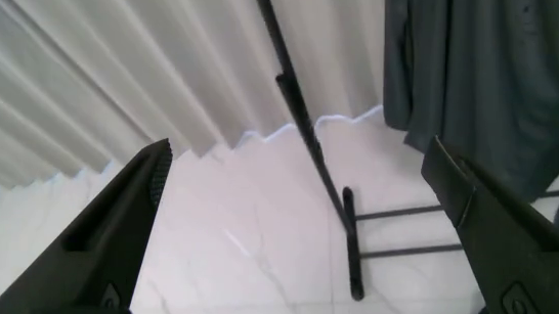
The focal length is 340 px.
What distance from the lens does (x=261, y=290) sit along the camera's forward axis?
1.161 m

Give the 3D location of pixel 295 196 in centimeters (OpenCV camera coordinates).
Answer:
(6.4, 16.2, 135.1)

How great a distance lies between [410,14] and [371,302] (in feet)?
2.698

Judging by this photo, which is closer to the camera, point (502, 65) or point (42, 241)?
point (502, 65)

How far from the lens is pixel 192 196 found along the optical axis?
1526 millimetres

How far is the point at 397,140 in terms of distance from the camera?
1.348 m

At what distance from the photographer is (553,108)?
1.799 ft

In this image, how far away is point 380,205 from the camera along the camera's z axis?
1.213 metres

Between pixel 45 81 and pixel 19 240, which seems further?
pixel 19 240

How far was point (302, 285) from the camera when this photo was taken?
1.127 meters

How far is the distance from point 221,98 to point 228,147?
26.2cm

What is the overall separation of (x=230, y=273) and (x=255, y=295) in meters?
0.133

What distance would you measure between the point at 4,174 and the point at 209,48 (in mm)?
1645

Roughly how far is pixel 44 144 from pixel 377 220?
5.624 feet

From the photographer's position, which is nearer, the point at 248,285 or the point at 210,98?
the point at 248,285

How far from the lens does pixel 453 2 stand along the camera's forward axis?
560mm

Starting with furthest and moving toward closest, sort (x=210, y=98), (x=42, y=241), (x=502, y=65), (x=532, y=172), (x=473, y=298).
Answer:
1. (x=42, y=241)
2. (x=210, y=98)
3. (x=473, y=298)
4. (x=532, y=172)
5. (x=502, y=65)

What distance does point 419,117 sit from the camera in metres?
0.808

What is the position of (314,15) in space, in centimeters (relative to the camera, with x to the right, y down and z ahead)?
(12.2, -48.8, 115.2)

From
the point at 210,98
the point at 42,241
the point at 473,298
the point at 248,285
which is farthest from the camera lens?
the point at 42,241

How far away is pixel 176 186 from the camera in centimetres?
159.8

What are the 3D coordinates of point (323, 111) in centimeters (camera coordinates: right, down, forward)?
(19.6, -20.2, 151.0)

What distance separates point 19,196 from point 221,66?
1618 millimetres
